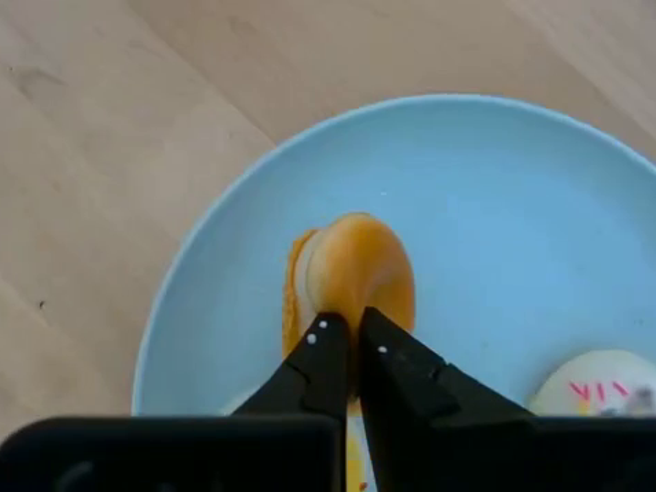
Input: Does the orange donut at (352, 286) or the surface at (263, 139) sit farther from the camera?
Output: The surface at (263, 139) is the farther one.
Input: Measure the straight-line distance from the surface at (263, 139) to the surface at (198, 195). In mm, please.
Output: 29 mm
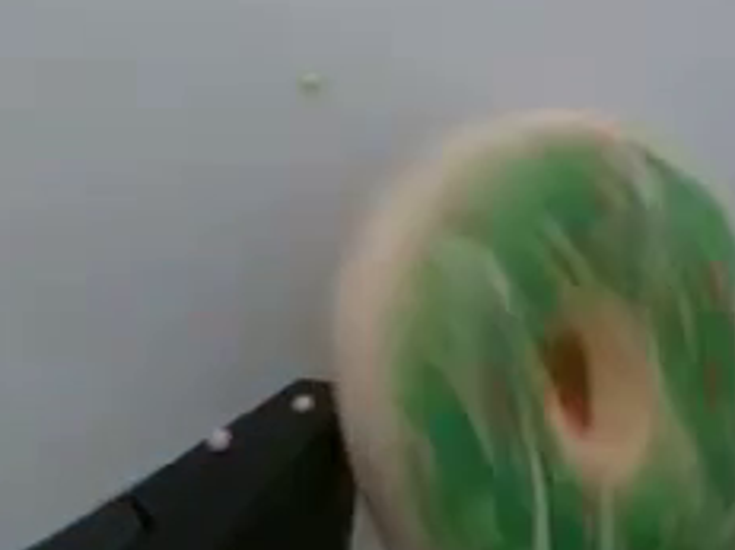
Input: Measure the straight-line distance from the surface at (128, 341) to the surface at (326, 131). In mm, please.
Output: 26 mm
